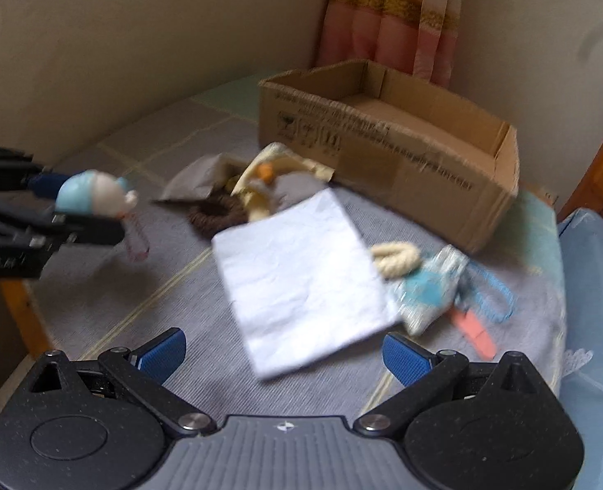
Give me the range from the camera to the point at <363, 123>. Answer in cm. No need to be exact. Format: JSON
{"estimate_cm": 24}
How far off is the point at <112, 343> from whoever took this picture, in cm? No need to be exact. Format: JSON
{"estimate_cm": 16}
Which one is more in the foreground, the point at <57, 224> or the point at <452, 199>? Format: JSON
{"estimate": "point at <57, 224>"}
Now determine: the point at <240, 186> or the point at <351, 386>, which is farther from the camera? Format: JSON
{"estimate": "point at <240, 186>"}
Compute the depth of the point at <317, 251> in camera coordinates. Answer in cm. No need to be exact. Format: JSON
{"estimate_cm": 21}
Between the point at <317, 251> and the point at <452, 199>, how far is it, in cm? No need to be exact. Format: JSON
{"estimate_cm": 12}
Any idea how far the point at <57, 224> is from the point at <240, 186>, in cm? No need to be exact. Format: JSON
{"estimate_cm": 15}
